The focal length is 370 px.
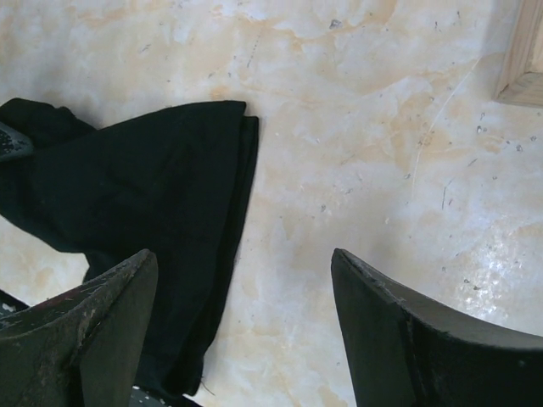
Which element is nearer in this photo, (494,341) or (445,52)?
(494,341)

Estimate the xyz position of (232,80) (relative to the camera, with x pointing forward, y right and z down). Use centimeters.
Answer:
(24.4, -2.7, -8.2)

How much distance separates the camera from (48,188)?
0.263 meters

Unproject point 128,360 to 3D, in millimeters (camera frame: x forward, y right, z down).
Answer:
(111, -44, 49)

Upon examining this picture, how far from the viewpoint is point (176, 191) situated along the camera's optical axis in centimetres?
24.7

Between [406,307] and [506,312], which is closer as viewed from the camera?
[406,307]

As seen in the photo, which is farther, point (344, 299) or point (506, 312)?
point (506, 312)

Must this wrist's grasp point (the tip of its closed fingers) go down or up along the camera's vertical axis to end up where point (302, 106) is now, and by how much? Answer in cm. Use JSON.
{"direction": "up", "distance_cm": 8.2}

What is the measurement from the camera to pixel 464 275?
20.0cm

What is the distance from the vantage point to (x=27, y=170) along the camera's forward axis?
0.263 metres

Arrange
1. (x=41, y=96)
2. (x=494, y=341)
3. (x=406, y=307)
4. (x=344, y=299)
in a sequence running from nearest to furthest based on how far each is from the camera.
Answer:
1. (x=494, y=341)
2. (x=406, y=307)
3. (x=344, y=299)
4. (x=41, y=96)

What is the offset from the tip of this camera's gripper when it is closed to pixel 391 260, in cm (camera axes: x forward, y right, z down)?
(6.4, 7.9, 1.1)

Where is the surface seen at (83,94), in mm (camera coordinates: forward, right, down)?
(285, -150, -87)

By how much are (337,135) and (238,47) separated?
0.090 m

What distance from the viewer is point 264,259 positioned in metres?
0.236

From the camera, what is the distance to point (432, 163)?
206mm

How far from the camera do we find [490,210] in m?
0.197

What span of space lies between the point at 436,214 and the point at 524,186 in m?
0.044

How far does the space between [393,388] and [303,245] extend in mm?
142

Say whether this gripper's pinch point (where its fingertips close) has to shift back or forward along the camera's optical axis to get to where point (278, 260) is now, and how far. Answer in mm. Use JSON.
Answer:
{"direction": "forward", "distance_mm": 85}

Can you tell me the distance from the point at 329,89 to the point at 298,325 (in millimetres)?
146

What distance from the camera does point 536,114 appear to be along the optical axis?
0.627ft

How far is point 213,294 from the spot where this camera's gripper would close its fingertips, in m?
0.105

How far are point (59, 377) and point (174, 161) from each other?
7.40 inches

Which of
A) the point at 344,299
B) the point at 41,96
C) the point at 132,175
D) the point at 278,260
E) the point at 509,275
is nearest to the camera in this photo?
the point at 344,299

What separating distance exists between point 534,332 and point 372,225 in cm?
9.6

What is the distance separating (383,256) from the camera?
0.214 metres
